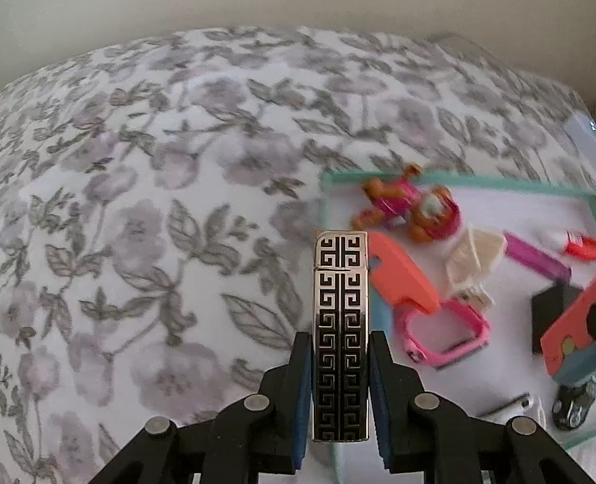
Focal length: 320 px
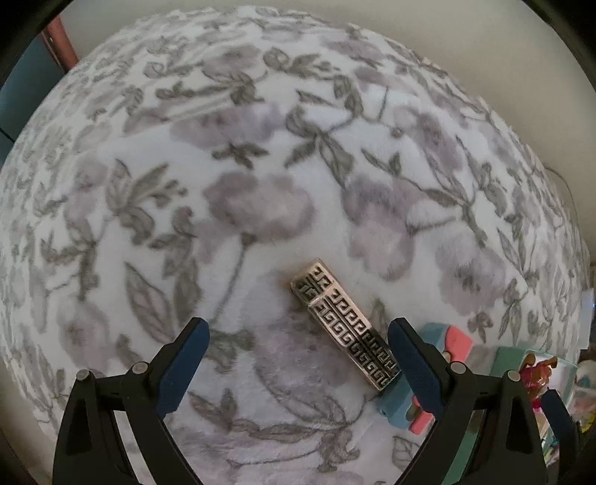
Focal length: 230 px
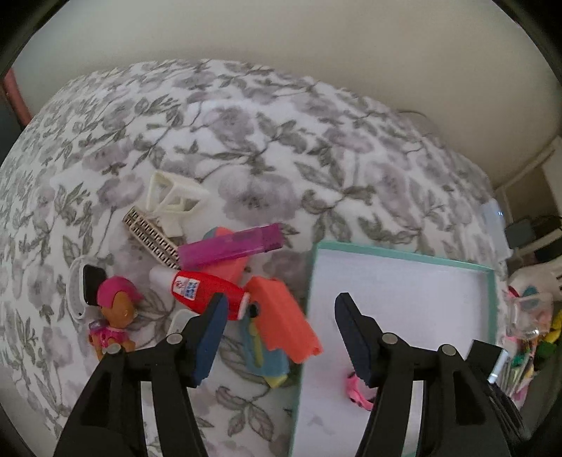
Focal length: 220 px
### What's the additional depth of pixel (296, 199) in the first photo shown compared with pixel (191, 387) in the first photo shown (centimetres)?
6.6 cm, approximately.

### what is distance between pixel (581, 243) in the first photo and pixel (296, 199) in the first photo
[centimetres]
27.2 cm

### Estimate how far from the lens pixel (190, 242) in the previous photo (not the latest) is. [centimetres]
That's 12.5 cm.

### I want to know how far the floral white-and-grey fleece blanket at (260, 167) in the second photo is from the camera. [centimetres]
It's 13.7 cm away.

